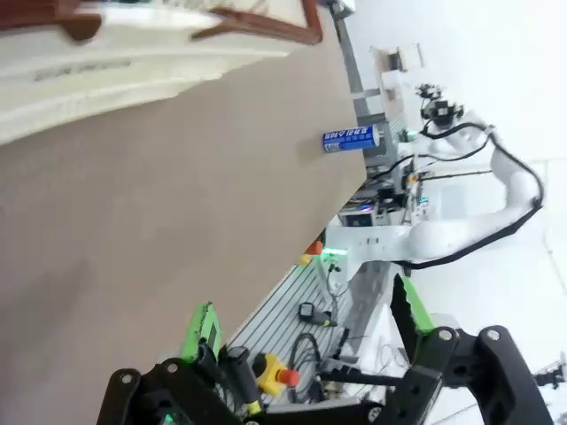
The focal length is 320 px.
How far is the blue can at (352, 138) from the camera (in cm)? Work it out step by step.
Actual size ~ 14.0 cm
Edge pixels: (323, 142), (380, 135)
Apparent size = sqrt((380 - 323)**2 + (142 - 135)**2) = 57 px
Depth = focal length * actual size / apparent size = 320 * 14.0 / 57 = 78.6 cm
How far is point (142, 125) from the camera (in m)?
0.330
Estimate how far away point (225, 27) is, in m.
0.155
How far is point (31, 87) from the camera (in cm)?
12.0
